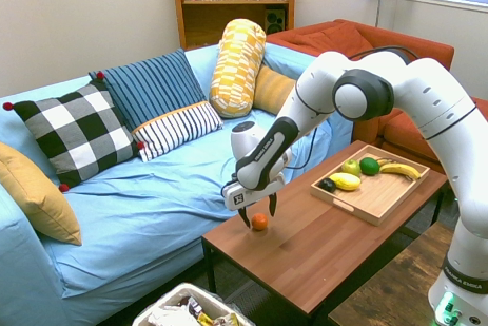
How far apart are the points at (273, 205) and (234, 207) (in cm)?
14.5
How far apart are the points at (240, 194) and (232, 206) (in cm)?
4.3
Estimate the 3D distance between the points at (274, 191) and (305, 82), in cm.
45.8
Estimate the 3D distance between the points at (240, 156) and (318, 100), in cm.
33.4
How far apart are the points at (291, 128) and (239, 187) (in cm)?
33.8
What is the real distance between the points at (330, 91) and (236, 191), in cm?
46.4
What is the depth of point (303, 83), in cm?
94.0
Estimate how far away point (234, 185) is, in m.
1.24
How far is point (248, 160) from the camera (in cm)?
106.1
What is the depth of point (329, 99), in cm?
92.2
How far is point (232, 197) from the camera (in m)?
1.24
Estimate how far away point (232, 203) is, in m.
1.25
